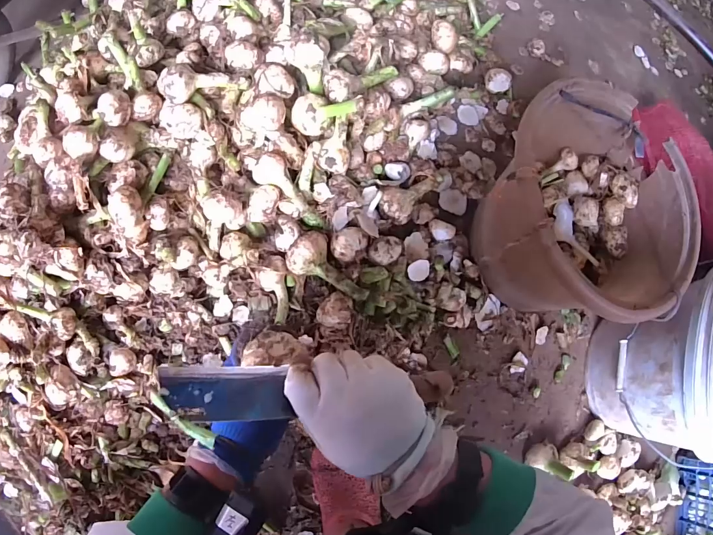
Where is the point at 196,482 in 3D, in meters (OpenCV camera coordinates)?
(-0.127, 0.184, 0.283)

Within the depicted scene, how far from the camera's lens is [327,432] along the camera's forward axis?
0.888 ft

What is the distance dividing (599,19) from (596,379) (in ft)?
3.322

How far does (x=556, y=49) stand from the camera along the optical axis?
791 millimetres

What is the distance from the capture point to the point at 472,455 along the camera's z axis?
29.1cm

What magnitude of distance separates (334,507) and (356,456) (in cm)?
29.3

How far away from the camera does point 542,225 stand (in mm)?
352

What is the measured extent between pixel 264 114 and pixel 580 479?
798 millimetres

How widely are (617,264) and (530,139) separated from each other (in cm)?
29.2

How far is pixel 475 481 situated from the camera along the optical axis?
0.920 ft

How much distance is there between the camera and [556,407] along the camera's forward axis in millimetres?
602

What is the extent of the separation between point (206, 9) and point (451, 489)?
710 mm

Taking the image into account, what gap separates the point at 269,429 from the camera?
12.70 inches

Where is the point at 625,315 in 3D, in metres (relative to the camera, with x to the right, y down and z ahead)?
(0.282, 0.050, 0.344)

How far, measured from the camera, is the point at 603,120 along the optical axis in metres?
0.437

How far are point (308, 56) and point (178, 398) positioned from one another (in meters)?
0.462

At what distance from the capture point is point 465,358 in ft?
2.023

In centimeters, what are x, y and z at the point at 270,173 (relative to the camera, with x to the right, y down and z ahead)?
(-12.0, -13.4, 54.8)
